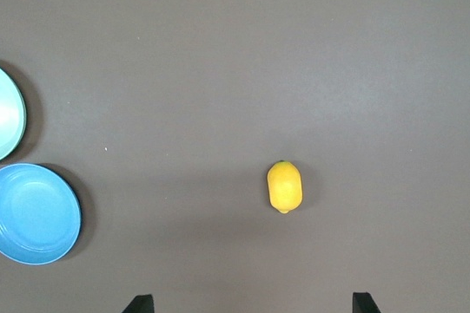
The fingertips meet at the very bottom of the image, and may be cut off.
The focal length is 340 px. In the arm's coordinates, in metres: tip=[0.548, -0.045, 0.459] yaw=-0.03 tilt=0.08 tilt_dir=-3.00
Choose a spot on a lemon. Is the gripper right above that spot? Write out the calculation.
Lemon: at (284, 187)
Spot straight below the gripper: (285, 183)
Offset right in the image ≈ -0.001 m
Offset up in the image ≈ -0.008 m
Image right, in the arm's axes = (cos(yaw), sin(yaw)) = (cos(-0.03), sin(-0.03)) = (1.000, -0.030)
Image up, in the arm's axes = (-sin(yaw), cos(yaw)) = (0.030, 1.000)
Move = offset right × image right + offset up × image up = -0.001 × (1.000, -0.030) + (-0.008) × (0.030, 1.000) = (-0.001, -0.008) m
Target = tip + move = (0.548, -0.045) + (-0.001, -0.008) = (0.547, -0.053) m
Distance to move = √((-0.001)² + (-0.008)²) = 0.008 m
Lined up (within 0.02 m)? 0.008 < 0.02, so yes
